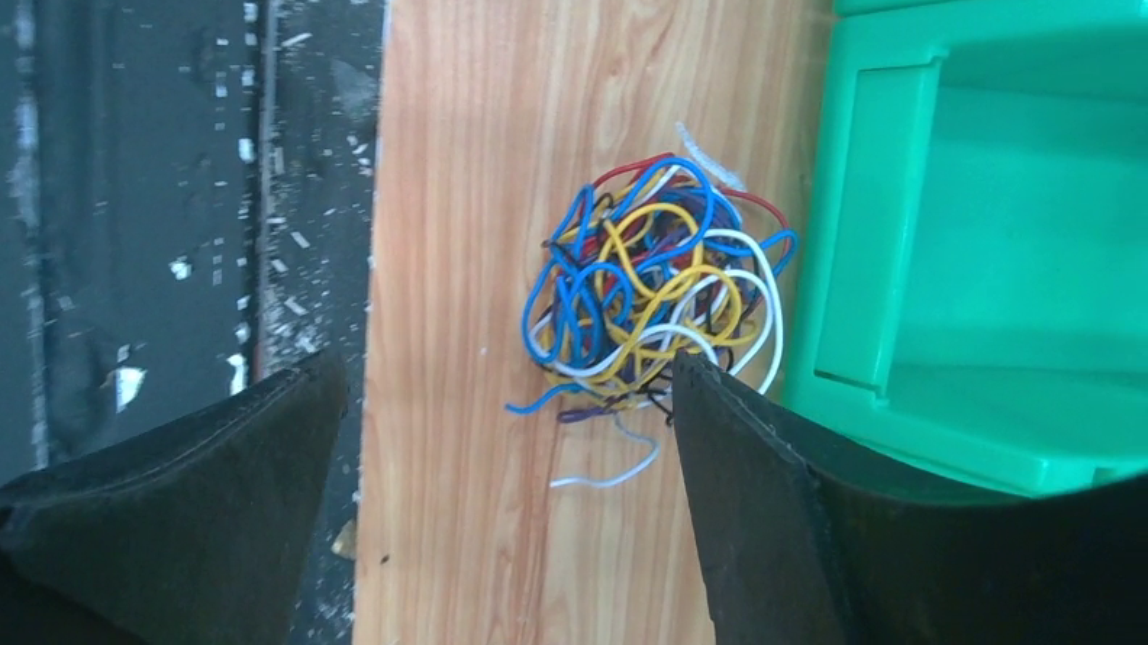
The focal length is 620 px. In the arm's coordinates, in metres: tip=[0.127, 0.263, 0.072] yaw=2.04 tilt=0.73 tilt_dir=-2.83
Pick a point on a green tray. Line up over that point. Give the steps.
Green tray: at (970, 351)
Going straight down, the gripper lands at: (486, 318)
Error right in the picture ≈ 0.175 m
Error up in the picture ≈ -0.017 m
Picture right, in the arm's axes = (cos(yaw), sin(yaw)) = (cos(2.04), sin(2.04)) = (-0.452, 0.892)
Picture up, in the arm's axes = (-sin(yaw), cos(yaw)) = (-0.892, -0.452)
Move = error right * picture right + error up * picture up = 0.175 * (-0.452, 0.892) + (-0.017) * (-0.892, -0.452) = (-0.064, 0.164) m
New position = tip + move = (0.127, 0.263) + (-0.064, 0.164) = (0.063, 0.427) m
Distance to move = sqrt((-0.064)^2 + 0.164^2) = 0.176 m
Lined up already (within 0.02 m)? 0.176 >= 0.02, so no
